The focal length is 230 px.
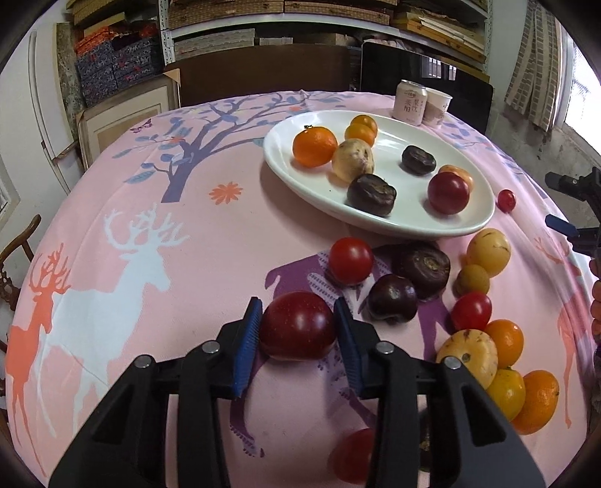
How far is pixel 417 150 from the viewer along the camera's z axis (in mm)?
229

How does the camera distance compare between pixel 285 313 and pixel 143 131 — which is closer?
pixel 285 313

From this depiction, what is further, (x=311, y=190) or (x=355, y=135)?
(x=355, y=135)

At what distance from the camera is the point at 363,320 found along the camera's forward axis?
0.446 feet

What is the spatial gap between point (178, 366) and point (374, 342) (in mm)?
76

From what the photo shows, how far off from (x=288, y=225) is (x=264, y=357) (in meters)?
0.104

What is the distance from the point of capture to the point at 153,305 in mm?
135

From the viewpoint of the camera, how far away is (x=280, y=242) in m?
0.175

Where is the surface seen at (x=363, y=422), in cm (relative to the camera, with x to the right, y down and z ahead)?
(3.6, 9.4, 9.5)

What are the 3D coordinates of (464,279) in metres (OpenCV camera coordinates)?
(0.122, 0.023, 0.135)

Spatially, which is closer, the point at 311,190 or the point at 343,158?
the point at 311,190

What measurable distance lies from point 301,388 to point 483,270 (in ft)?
0.489

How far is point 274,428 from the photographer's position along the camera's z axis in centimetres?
9.4

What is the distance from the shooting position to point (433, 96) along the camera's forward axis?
1.106 feet

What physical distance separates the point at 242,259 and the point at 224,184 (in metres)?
0.099

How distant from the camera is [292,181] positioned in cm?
16.2

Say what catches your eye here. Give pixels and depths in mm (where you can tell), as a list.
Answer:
- tablecloth [150, 210]: 200 mm
- dark red plum [298, 326]: 98 mm
- white plate [285, 167]

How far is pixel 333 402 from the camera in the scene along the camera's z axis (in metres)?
0.104
